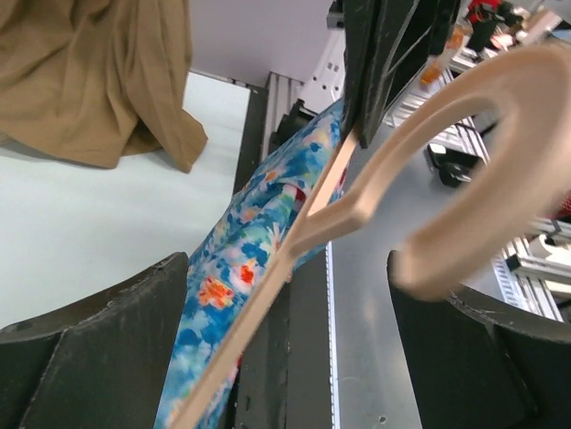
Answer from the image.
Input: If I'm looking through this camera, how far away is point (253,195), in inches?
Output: roughly 11.6 inches
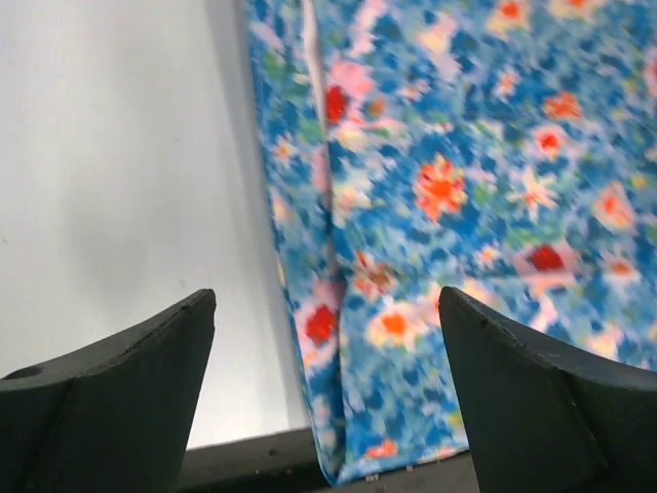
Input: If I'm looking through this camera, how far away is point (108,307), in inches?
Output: roughly 8.2 inches
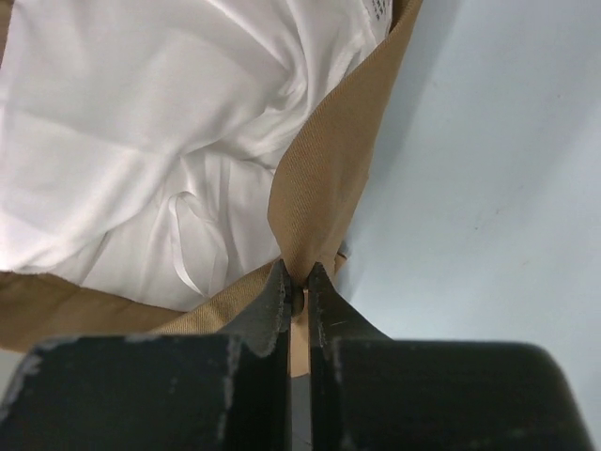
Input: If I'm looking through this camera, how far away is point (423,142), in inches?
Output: roughly 7.8 inches
